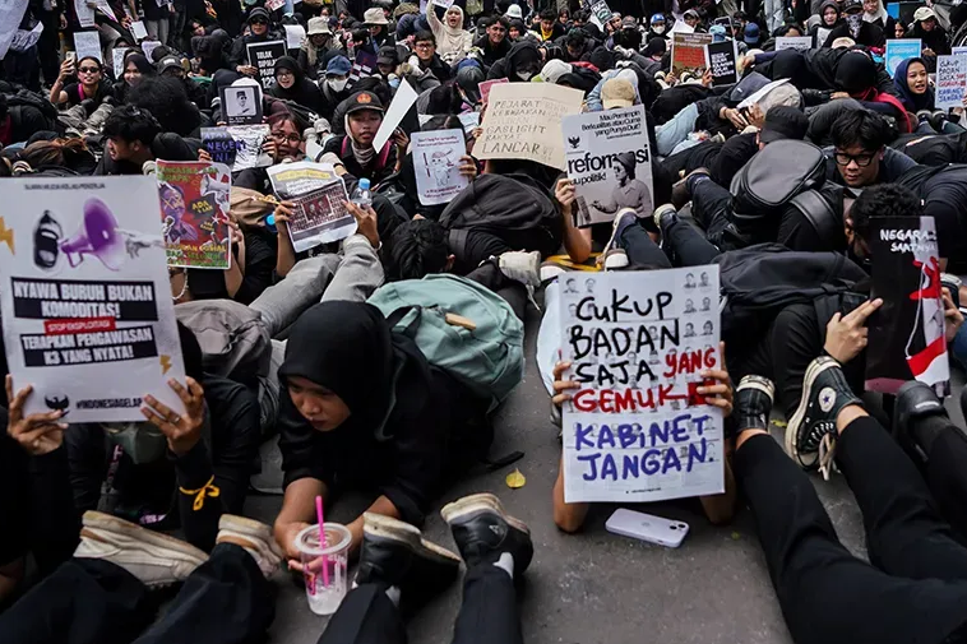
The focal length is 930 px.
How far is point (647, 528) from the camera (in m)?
3.287
